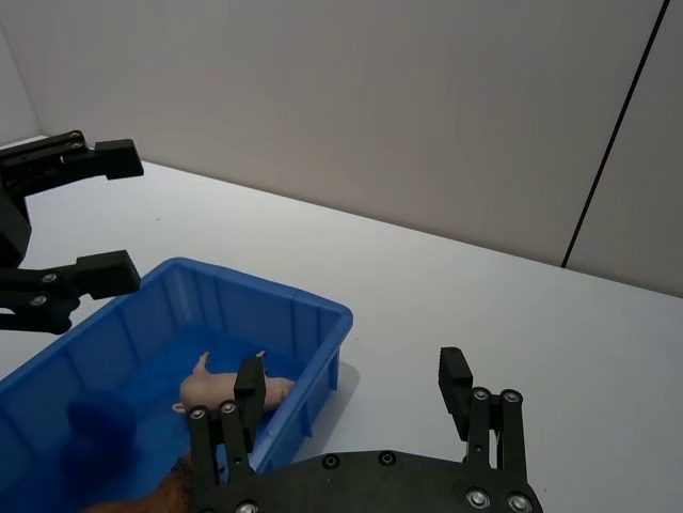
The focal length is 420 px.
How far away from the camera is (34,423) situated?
27.8cm

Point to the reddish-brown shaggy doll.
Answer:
(161,497)

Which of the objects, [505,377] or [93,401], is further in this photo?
[505,377]

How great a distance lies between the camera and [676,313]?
423mm

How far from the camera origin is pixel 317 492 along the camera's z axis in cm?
10.8

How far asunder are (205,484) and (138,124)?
0.713m

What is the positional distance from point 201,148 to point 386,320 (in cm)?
43.0

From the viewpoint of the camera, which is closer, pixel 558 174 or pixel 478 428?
pixel 478 428

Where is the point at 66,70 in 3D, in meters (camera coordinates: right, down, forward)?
(-0.466, -0.320, 0.712)

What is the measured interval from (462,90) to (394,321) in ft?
0.844

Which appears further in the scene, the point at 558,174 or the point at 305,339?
the point at 558,174

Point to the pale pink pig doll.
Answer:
(229, 388)

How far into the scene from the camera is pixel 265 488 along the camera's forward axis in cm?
10.9

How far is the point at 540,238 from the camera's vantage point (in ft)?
1.618

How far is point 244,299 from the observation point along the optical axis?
35.6 cm

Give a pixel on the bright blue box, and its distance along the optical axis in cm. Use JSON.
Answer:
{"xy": [289, 300], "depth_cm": 33.6}

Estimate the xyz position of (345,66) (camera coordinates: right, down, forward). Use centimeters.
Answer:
(0.7, -22.4, 49.4)

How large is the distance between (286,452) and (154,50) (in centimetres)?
58.9

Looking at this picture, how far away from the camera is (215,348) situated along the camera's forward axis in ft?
1.234

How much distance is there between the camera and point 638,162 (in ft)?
1.339
